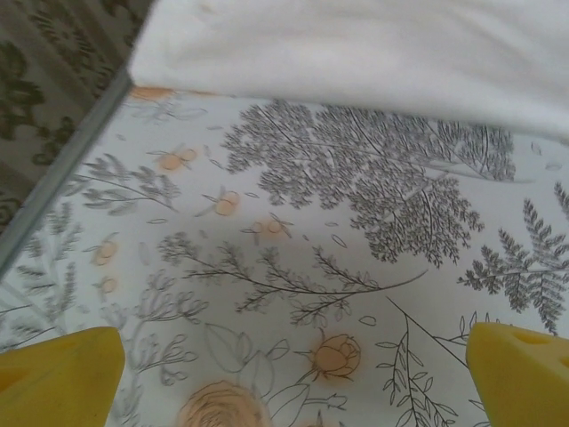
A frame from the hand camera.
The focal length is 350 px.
what is distance of point (210, 240) to the camera
Use metres. -> 0.178
what is distance of point (502, 39) to the camera
Use metres. -> 0.181
what is distance of point (508, 352) to the camera
Use metres. -> 0.076
what is distance of point (527, 138) to the camera
Use metres. -> 0.178
what is distance of point (174, 251) to the camera
Use metres. -> 0.178
